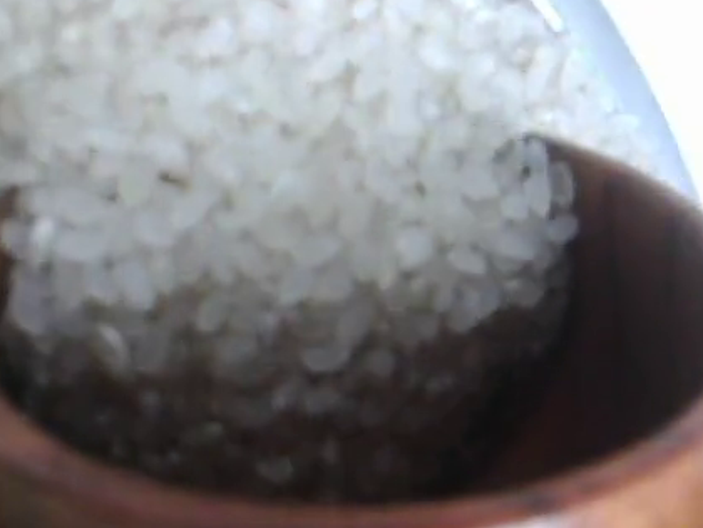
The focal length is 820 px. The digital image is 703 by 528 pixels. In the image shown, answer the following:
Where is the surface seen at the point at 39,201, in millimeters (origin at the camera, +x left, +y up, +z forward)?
(33, 6, 86)

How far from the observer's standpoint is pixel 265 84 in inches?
3.65

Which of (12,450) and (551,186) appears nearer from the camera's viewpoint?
(12,450)

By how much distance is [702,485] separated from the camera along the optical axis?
0.064 m

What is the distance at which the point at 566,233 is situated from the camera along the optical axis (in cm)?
10.2

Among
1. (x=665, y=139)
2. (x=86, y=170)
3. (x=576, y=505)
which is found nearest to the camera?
(x=576, y=505)

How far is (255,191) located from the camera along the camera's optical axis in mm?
90

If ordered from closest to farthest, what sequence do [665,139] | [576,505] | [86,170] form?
[576,505] → [86,170] → [665,139]

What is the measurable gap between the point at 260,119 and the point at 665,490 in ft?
0.182

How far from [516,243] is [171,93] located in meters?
0.043

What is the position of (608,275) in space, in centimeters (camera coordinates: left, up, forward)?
(-3.1, -0.1, 10.0)

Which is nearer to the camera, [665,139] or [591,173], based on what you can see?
[591,173]

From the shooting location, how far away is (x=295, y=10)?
9.5 cm

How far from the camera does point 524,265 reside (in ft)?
0.326

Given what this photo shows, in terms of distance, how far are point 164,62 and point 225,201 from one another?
0.055ft

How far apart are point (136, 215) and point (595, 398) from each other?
60 millimetres

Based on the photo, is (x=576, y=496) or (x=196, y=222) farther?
(x=196, y=222)

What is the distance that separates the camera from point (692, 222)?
88 mm

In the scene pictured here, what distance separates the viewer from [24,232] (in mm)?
84

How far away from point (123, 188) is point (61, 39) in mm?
18

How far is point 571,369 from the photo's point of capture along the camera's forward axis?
0.106 m

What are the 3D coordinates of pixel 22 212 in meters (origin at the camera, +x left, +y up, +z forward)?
(0.034, 0.005, 0.085)
